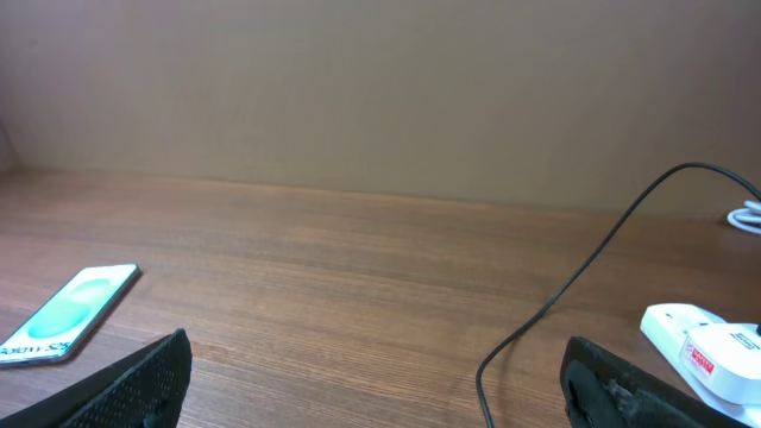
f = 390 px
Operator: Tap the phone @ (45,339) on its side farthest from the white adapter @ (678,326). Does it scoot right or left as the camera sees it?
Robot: right
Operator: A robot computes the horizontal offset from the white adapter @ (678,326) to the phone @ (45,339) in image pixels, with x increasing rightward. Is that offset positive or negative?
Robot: negative
